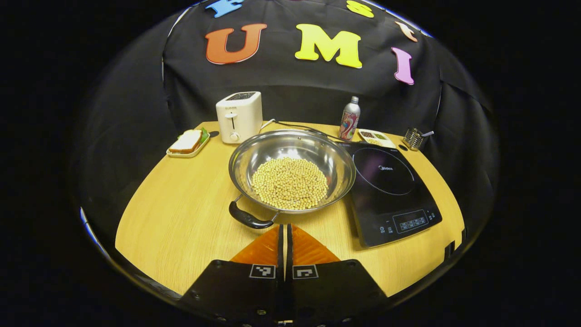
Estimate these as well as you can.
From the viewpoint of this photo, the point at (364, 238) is 18.9 cm away.
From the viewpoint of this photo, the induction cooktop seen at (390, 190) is 26.9 cm away.
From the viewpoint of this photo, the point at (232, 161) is 29.7 cm away.
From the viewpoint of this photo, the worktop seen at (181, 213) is 24.4 cm away.
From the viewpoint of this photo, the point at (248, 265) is 6.7 cm away.
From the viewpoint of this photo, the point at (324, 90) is 63.8 cm away.
